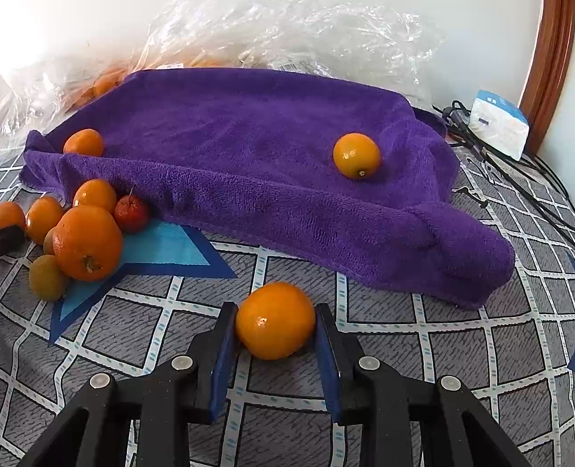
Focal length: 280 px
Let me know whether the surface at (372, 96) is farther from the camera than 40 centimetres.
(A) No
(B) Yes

A

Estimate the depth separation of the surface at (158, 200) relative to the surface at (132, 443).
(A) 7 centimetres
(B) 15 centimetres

A

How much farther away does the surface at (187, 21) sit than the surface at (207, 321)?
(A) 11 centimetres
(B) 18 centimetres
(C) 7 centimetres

B

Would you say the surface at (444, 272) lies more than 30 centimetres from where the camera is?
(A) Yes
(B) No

B

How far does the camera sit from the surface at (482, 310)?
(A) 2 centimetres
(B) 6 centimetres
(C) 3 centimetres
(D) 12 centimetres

D

